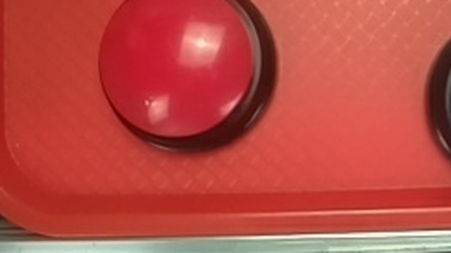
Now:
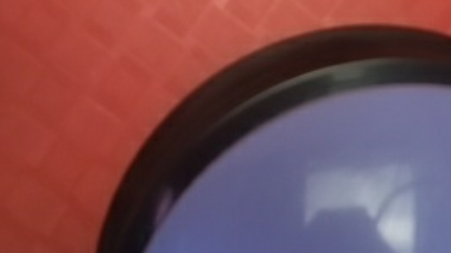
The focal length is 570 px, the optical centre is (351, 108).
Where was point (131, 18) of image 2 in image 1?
[444, 2]
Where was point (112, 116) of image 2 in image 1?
[435, 32]
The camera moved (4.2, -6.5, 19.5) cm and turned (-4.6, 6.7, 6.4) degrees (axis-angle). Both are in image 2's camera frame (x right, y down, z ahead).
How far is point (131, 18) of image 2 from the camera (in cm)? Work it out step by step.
Same point in image 1: (444, 2)
Lens distortion: small
Corrected for the turn = (444, 2) rotated by (4.6, -6.7, -6.4) degrees = (363, -51)
Parallax in x = 363 - 131 = 232 px
Pixels from centre = 363 - 351 = 12 px
Depth = (focal length * move right - pixels from centre * move ahead) / parallax = (570 * 4.2 - 12 * 19.5) / 232 = (2394 - 234) / 232 = 2160 / 232 = 9.3 cm
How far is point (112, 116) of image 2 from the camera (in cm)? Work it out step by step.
Same point in image 1: (435, 32)
Lens distortion: small
Corrected for the turn = (435, 32) rotated by (4.6, -6.7, -6.4) degrees = (357, -19)
Parallax in x = 357 - 112 = 245 px
Pixels from centre = 357 - 351 = 6 px
Depth = (focal length * move right - pixels from centre * move ahead) / parallax = (570 * 4.2 - 6 * 19.5) / 245 = (2394 - 117) / 245 = 2277 / 245 = 9.3 cm
